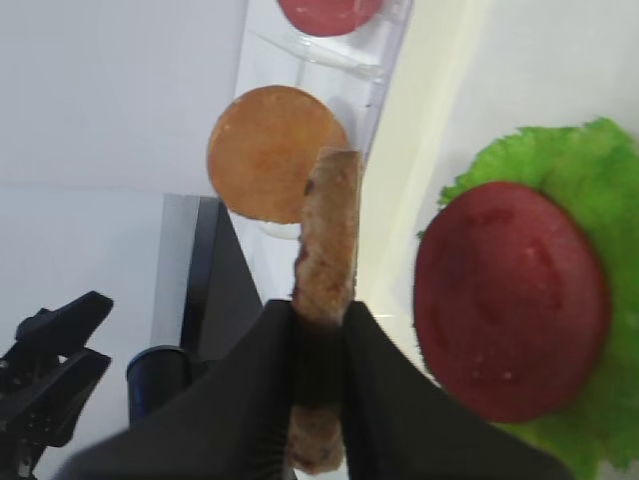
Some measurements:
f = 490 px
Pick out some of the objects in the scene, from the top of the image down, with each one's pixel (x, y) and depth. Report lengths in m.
clear plastic container: [350, 73], 0.353 m
orange round disc: [263, 151], 0.321 m
green lettuce leaf: [591, 171], 0.145 m
red round object: [511, 305], 0.161 m
black cylindrical object: [156, 376], 0.448 m

